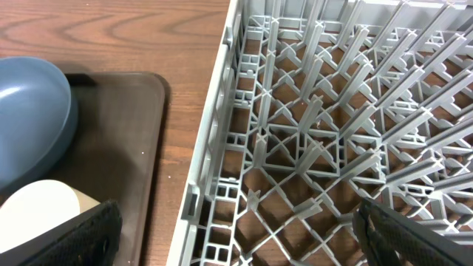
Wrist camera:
Prompt: Is 60cm more than the distance from the fingertips to the bowl @ (38, 103)?
Response: Yes.

